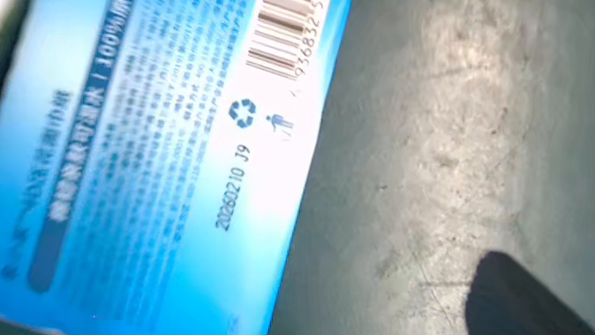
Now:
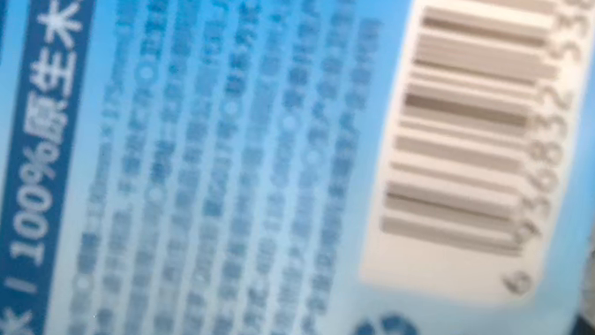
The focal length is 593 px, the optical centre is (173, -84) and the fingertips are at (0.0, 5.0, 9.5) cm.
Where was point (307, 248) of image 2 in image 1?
[216, 69]
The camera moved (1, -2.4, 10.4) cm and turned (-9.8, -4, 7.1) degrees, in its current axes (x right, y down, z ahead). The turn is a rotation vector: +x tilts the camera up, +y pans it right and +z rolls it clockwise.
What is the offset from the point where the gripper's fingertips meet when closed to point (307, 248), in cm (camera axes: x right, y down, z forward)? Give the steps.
In image 1: (216, 69)
Lens distortion: small
Without the rotation = (216, 69) rotated by (9.8, 4, -7.1) degrees = (268, -43)
Parallax in y = -43 - 248 = -291 px
Pixels from centre = -43 - (-84) = 41 px
Depth = (focal length * move down - pixels from centre * move ahead) / parallax = (593 * (-2.4) - 41 * 10.4) / (-291) = (-1423.2 - 426.4) / (-291) = -1849.6 / (-291) = 6.4 cm
Right of the camera ≈ 1.4 cm
Down from the camera ≈ 3.3 cm
From the fingertips = (right, down, depth) - fingertips = (1.4, 3.3, 6.4) - (0.0, 5.0, 9.5) = (1.4, -1.7, -3.1) cm
Would closing now pinch that exact spot? no
